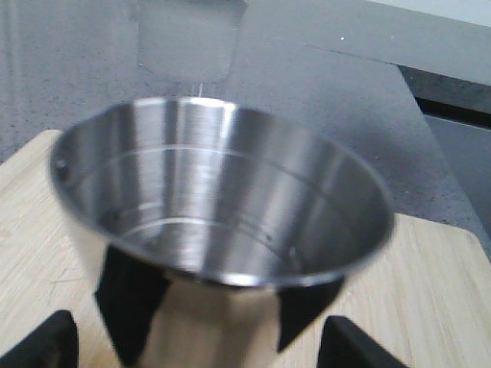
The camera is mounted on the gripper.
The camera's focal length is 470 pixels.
up-down alignment to the jigger, tool frame = Up by 4cm.
